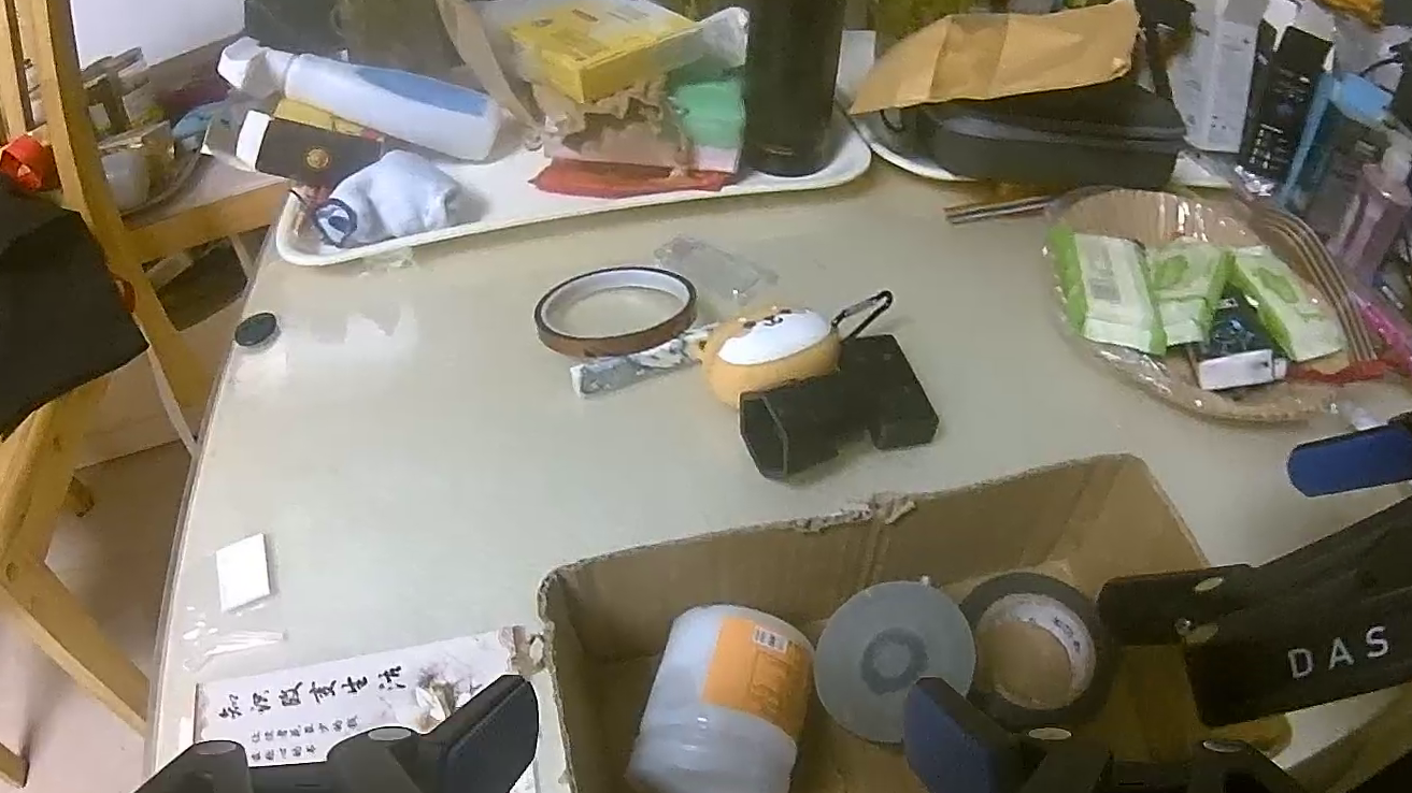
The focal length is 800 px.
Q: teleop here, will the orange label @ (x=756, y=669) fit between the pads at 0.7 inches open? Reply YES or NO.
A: NO
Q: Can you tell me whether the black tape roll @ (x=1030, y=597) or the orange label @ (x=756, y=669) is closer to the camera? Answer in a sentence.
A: Pretty sure it's the orange label.
